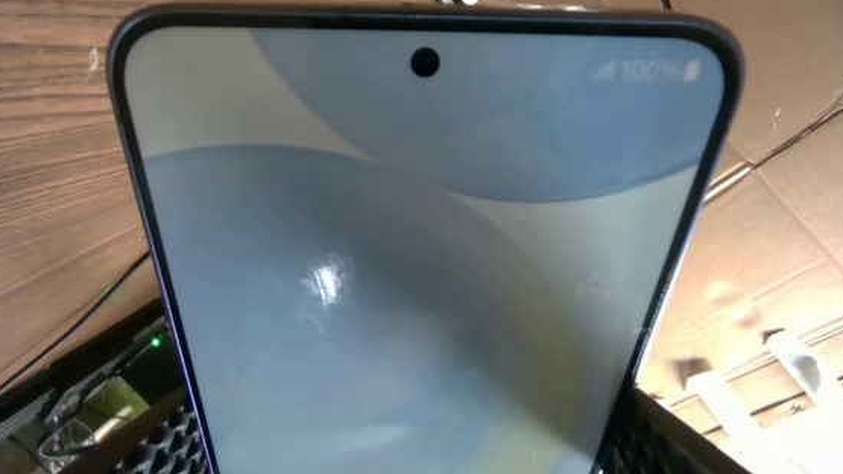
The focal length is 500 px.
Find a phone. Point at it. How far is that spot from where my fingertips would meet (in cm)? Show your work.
Where the fingertips would meet: at (388, 414), depth ≈ 9.5 cm
Phone: at (419, 170), depth ≈ 6.4 cm
Forward = object depth - fingertip depth = 6.4 - 9.5 = -3.1 cm
Right of the fingertips ≈ 0.4 cm
Down from the fingertips ≈ -4.3 cm
Distance = sqrt(forward^2 + right^2 + down^2) = sqrt((-3.1)^2 + 0.4^2 + (-4.3)^2) = 5.3 cm
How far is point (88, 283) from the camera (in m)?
0.341
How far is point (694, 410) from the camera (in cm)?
94.0
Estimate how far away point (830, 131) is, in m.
0.717
